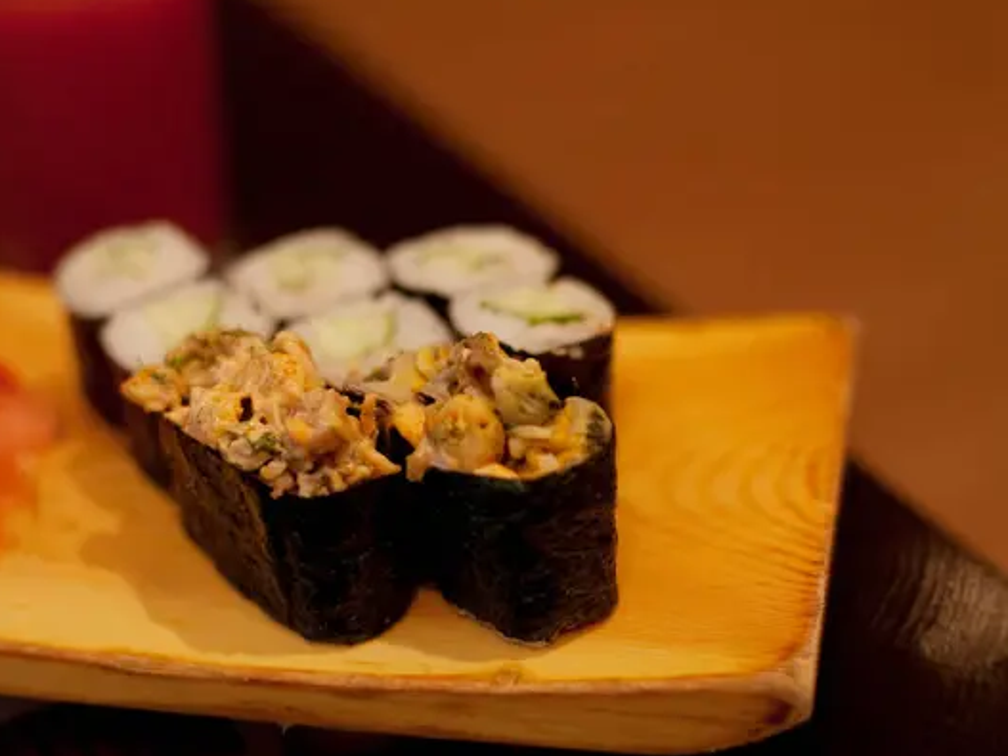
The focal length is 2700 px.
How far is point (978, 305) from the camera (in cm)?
67.7
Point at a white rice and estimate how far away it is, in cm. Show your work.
Position in the image: (469, 259)
Edge pixels: (387, 265), (557, 255)
Apparent span = √((557 − 387)² + (265 − 255)²) = 170 px
True span ≈ 3.2 cm
Depth = focal length × true span ÷ apparent span = 2700 × 3.2 ÷ 170 = 50.8 cm
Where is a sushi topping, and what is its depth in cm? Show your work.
Position in the image: (280, 418)
Edge pixels: (140, 372), (398, 469)
Apparent span = √((398 − 140)² + (469 − 372)²) = 276 px
True span ≈ 4.3 cm
Depth = focal length × true span ÷ apparent span = 2700 × 4.3 ÷ 276 = 42.1 cm
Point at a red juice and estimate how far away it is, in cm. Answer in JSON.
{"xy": [83, 88], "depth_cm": 58.1}
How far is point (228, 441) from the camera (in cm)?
42.0
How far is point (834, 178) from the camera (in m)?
0.74
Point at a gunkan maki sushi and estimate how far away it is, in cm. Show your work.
Position in the image: (289, 490)
Edge pixels: (217, 360), (370, 636)
Apparent span = √((370 − 217)² + (636 − 360)²) = 316 px
True span ≈ 4.9 cm
Depth = focal length × true span ÷ apparent span = 2700 × 4.9 ÷ 316 = 41.9 cm
